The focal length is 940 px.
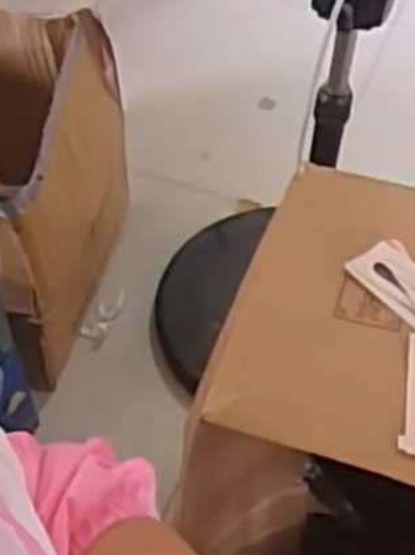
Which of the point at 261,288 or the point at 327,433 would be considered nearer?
the point at 327,433

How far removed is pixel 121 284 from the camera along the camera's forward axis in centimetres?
144.0

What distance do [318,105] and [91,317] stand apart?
494 mm

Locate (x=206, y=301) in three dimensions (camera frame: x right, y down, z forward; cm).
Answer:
(-0.2, 3.6, 140.0)

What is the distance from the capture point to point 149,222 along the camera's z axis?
5.011ft

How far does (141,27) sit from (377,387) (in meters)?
1.349

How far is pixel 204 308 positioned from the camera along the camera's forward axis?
1399 mm

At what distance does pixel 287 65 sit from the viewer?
1.690 metres

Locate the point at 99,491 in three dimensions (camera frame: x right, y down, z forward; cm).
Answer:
(-4.5, 8.8, 38.2)

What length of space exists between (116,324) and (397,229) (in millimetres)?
682

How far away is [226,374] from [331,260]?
14.3 cm

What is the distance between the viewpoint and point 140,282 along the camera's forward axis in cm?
144.0

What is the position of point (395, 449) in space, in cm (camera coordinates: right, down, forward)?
(13.2, 12.1, 66.7)

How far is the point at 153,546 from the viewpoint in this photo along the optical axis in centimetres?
36.7

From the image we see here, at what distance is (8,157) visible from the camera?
1.523 m

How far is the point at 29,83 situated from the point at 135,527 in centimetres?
109.0

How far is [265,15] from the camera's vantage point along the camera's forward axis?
182.6 centimetres

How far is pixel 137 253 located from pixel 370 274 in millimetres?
752

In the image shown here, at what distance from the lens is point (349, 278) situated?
766mm
